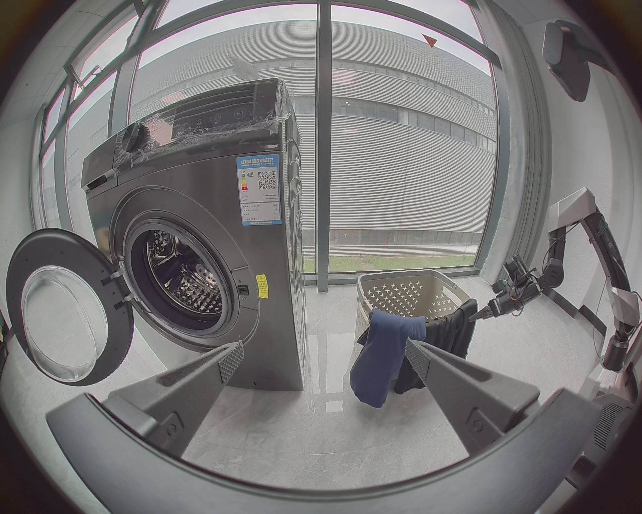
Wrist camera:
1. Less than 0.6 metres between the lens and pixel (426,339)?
Yep.
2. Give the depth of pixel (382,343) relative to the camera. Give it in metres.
That's 0.39 metres.
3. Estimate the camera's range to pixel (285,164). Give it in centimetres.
Looks like 25 centimetres.
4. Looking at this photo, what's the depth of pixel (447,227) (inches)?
Approximately 46 inches.
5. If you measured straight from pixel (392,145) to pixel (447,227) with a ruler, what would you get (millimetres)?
roughly 754 millimetres
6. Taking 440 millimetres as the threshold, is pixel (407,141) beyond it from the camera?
Yep.
